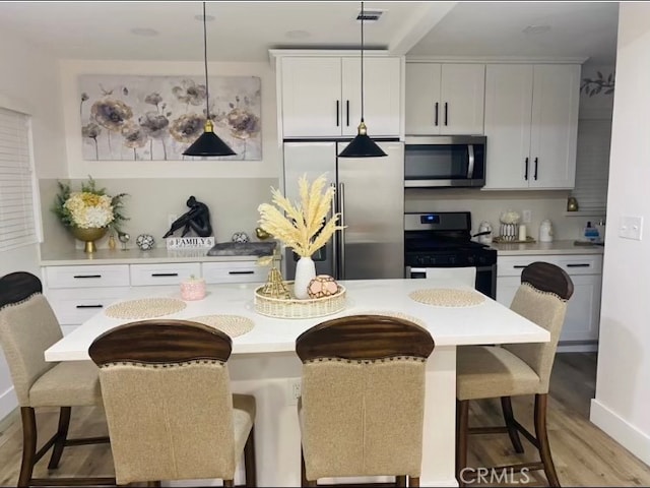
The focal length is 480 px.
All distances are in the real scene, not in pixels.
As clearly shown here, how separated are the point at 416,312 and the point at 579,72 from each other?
9.80ft

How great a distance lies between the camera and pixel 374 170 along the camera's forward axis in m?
3.47

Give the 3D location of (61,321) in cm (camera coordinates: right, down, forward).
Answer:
(-192, 57, 350)

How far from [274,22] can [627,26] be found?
6.29 ft

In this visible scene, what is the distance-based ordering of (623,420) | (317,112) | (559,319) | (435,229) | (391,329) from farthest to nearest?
(435,229) > (317,112) > (623,420) > (559,319) > (391,329)

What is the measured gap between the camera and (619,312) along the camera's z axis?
2.53 m

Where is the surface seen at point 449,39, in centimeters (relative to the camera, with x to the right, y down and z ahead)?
(86, -141, 332)

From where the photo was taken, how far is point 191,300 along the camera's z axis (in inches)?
91.6

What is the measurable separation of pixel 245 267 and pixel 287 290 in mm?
1350

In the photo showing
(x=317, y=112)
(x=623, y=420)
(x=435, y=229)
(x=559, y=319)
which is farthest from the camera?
(x=435, y=229)

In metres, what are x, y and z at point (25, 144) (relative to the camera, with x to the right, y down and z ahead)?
(-2.05, -0.68, 3.29)

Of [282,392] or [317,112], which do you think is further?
[317,112]

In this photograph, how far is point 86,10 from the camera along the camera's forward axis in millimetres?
2709

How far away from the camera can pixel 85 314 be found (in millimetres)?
3508

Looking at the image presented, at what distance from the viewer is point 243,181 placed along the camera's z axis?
409 cm

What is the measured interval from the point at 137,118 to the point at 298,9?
188cm

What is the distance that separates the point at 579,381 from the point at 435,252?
1320 mm

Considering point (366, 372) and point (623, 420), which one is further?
point (623, 420)

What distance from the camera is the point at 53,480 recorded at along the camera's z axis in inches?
80.7

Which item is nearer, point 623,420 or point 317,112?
point 623,420

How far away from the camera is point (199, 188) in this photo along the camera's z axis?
4082 millimetres

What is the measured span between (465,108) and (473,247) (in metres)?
1.13

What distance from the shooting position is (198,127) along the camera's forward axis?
13.1 feet
